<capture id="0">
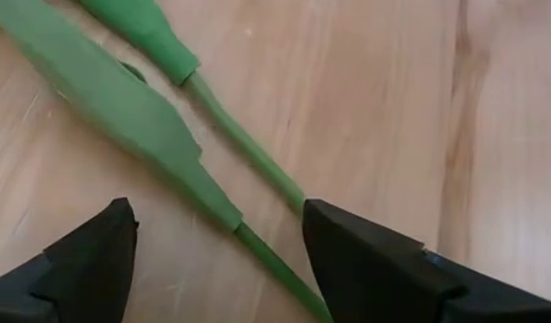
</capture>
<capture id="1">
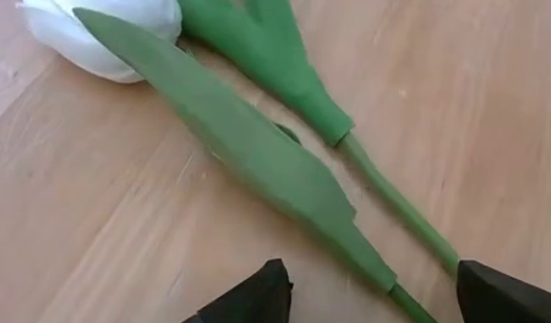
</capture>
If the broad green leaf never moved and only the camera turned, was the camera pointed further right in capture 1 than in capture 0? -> no
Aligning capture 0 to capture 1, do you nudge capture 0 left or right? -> right
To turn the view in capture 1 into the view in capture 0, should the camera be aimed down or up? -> down
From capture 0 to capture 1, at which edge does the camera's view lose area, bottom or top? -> bottom
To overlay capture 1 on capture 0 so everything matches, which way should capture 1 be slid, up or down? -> up
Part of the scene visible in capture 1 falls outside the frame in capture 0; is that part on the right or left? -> left
